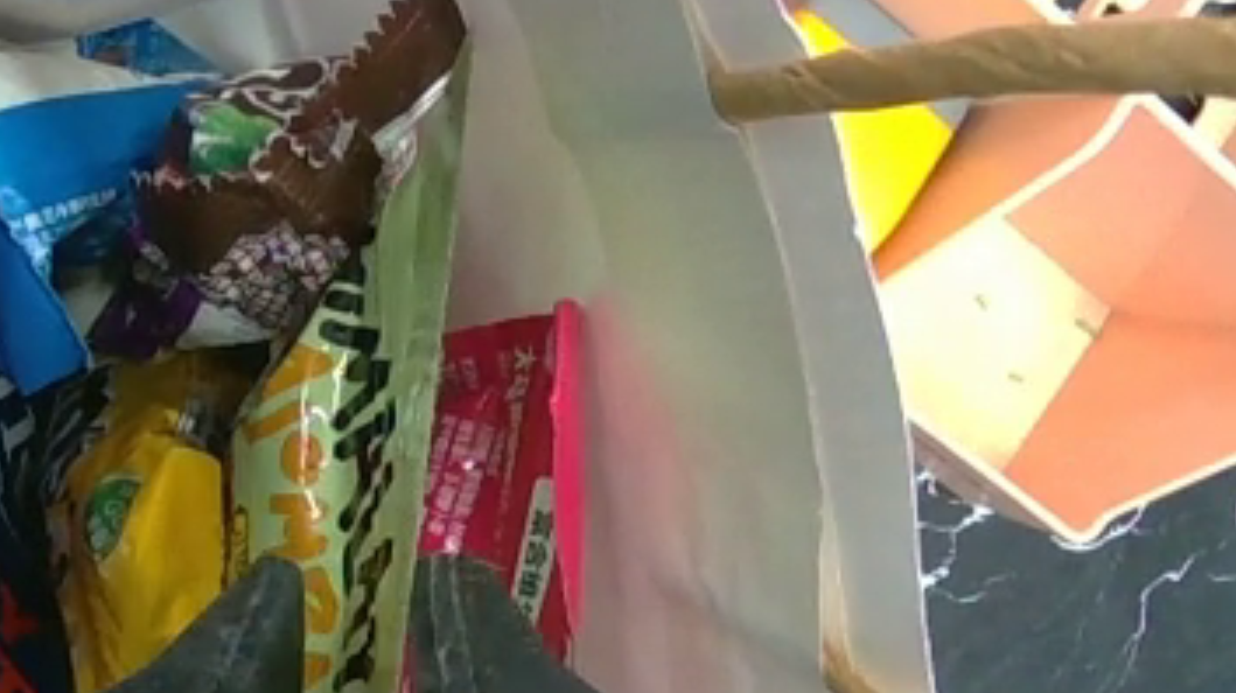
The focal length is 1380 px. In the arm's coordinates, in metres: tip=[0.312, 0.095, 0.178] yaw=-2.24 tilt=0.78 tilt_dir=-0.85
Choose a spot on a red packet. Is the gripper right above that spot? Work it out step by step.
Red packet: at (505, 477)
Spot straight below the gripper: (331, 538)
Error right in the image ≈ 0.025 m
Error up in the image ≈ 0.005 m
Image right, in the arm's axes = (cos(yaw), sin(yaw)) = (cos(-2.24), sin(-2.24)) = (-0.620, -0.784)
Image up, in the arm's axes = (-sin(yaw), cos(yaw)) = (0.784, -0.620)
Move = error right × image right + error up × image up = 0.025 × (-0.620, -0.784) + 0.005 × (0.784, -0.620) = (-0.012, -0.023) m
Target = tip + move = (0.312, 0.095) + (-0.012, -0.023) = (0.300, 0.072) m
Distance to move = √((-0.012)² + (-0.023)²) = 0.026 m
Lined up (within 0.02 m)? 0.026 ≥ 0.02, so no
